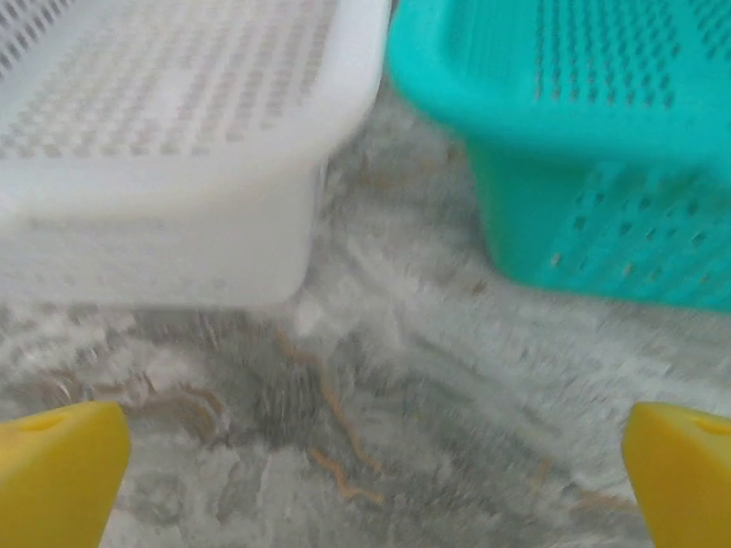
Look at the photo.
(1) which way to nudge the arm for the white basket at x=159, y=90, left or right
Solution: Left
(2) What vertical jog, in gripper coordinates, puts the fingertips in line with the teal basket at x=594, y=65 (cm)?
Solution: Up 4.3cm
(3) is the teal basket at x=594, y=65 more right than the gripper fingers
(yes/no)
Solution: Yes
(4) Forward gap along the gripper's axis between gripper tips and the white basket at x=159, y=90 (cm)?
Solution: 22.4cm
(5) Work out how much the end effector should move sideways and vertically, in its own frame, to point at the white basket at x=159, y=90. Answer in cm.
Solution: Left 12.3cm, up 2.8cm
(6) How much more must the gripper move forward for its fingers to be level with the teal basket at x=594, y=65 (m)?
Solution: 0.216m
